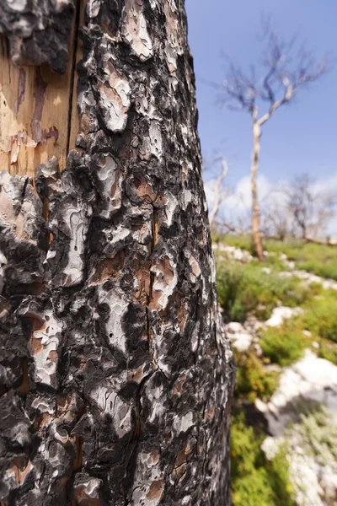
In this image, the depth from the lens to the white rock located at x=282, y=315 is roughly 363 centimetres.
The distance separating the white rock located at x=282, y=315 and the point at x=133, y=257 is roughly 301 centimetres.
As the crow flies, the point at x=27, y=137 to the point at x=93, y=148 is 23 centimetres.
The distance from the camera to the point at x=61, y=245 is 106 centimetres.
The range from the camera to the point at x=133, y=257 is 112 centimetres.
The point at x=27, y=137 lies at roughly 106 centimetres from the camera.
